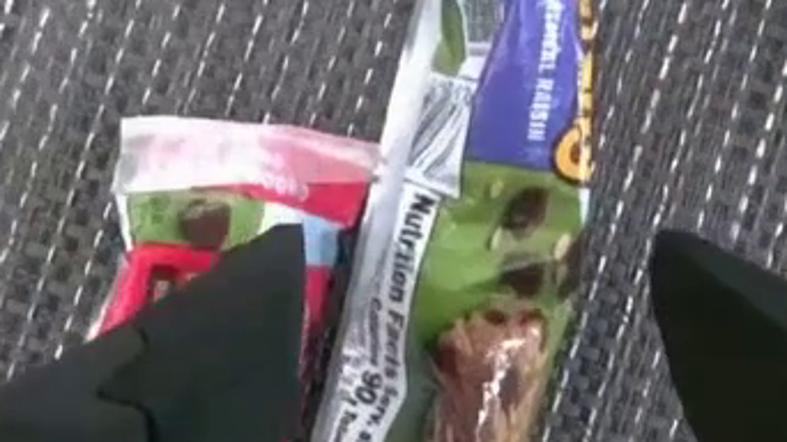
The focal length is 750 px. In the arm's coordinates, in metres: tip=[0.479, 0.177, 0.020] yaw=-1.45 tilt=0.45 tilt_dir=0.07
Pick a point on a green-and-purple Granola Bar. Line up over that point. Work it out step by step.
Green-and-purple Granola Bar: at (486, 311)
Where the gripper would land: (487, 277)
Error right in the image ≈ -0.001 m
Error up in the image ≈ -0.004 m
Image right, in the arm's axes = (cos(yaw), sin(yaw)) = (cos(-1.45), sin(-1.45)) = (0.121, -0.993)
Image up, in the arm's axes = (-sin(yaw), cos(yaw)) = (0.993, 0.121)
Move = error right · image right + error up · image up = -0.001 · (0.121, -0.993) + (-0.004) · (0.993, 0.121) = (-0.004, 0.001) m
Goal = tip + move = (0.479, 0.177) + (-0.004, 0.001) = (0.475, 0.178) m
Length of the move = √((-0.004)² + 0.001²) = 0.004 m
Lined up already (within 0.02 m)? 0.004 < 0.02, so yes
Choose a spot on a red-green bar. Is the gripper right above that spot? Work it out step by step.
Red-green bar: at (210, 194)
Where the gripper would land: (487, 277)
Error right in the image ≈ -0.041 m
Error up in the image ≈ 0.012 m
Image right, in the arm's axes = (cos(yaw), sin(yaw)) = (cos(-1.45), sin(-1.45)) = (0.121, -0.993)
Image up, in the arm's axes = (-sin(yaw), cos(yaw)) = (0.993, 0.121)
Move = error right · image right + error up · image up = -0.041 · (0.121, -0.993) + 0.012 · (0.993, 0.121) = (0.007, 0.042) m
Goal = tip + move = (0.479, 0.177) + (0.007, 0.042) = (0.486, 0.219) m
Length of the move = √(0.007² + 0.042²) = 0.043 m
Lined up (within 0.02 m)? 0.043 ≥ 0.02, so no
